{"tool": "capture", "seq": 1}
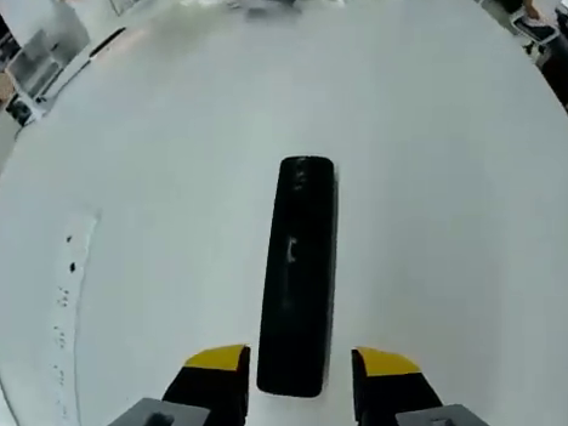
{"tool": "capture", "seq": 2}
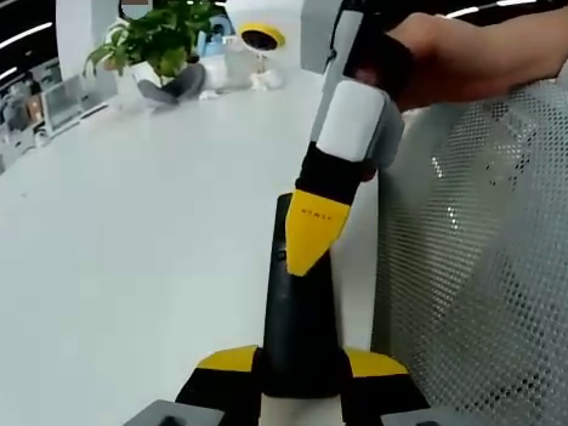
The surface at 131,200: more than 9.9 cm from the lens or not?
Yes.
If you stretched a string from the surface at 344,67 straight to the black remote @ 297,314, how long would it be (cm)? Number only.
11.8
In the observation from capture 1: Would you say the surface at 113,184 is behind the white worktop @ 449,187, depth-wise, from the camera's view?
Yes.
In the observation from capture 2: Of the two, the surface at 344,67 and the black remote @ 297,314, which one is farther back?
black remote @ 297,314
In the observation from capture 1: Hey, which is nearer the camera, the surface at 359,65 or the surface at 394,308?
surface at 394,308
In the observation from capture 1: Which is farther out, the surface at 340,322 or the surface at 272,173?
surface at 272,173
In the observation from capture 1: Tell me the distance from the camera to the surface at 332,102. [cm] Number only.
20.7
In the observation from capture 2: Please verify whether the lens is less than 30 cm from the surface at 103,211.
Yes.
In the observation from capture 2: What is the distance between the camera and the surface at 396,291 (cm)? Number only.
15.7
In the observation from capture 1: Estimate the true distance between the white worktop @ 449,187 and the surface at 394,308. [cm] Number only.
9.9
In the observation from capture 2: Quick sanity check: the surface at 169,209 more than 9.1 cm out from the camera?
Yes.
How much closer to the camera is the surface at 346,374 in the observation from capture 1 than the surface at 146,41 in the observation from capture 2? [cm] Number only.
32.6
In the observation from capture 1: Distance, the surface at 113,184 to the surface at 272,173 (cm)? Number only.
16.2
